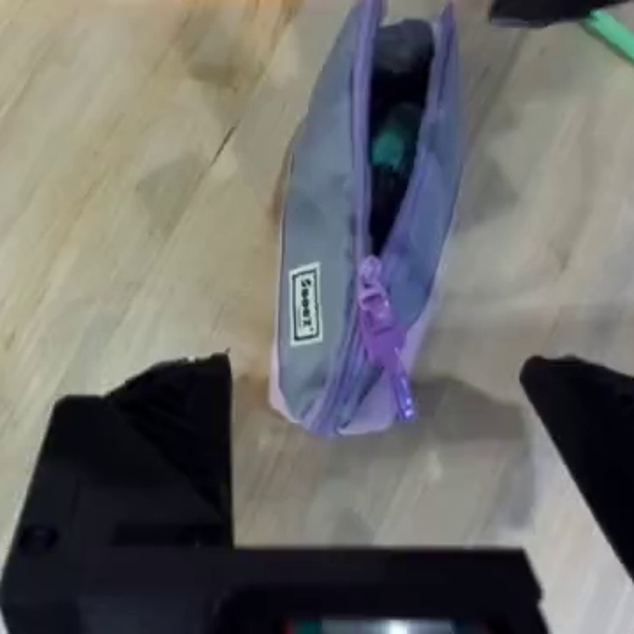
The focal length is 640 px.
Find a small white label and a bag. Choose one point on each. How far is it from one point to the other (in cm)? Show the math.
Small white label: pixel (305, 273), depth ≈ 31.4 cm
Bag: pixel (337, 324), depth ≈ 29.2 cm
Gap in the image plane ≈ 2.8 cm
Depth gap = 31.4 - 29.2 = 2.2 cm
Distance = sqrt(gap in the image plane^2 + depth gap^2) = sqrt(2.8^2 + 2.2^2) = 3.6 cm
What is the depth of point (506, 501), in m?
0.342
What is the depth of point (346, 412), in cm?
31.1
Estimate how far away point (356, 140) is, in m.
0.296
